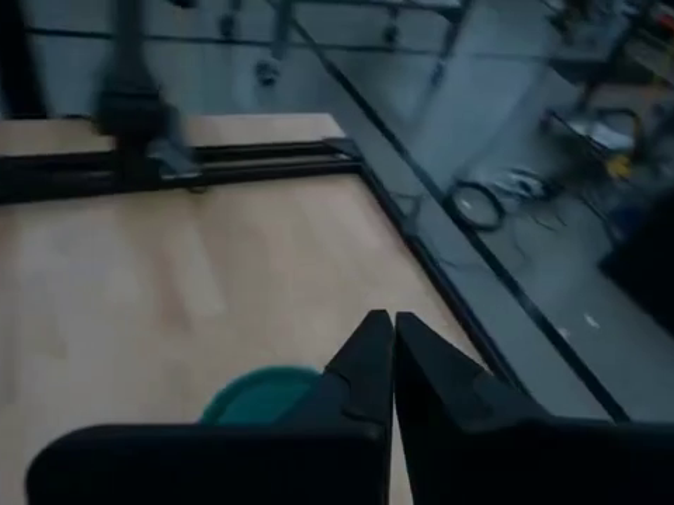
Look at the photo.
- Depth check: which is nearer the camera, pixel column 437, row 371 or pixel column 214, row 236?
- Pixel column 437, row 371, it seems.
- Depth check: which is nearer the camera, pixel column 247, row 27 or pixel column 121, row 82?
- Pixel column 121, row 82, it seems.
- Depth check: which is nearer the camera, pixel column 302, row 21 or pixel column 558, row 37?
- Pixel column 302, row 21, it seems.
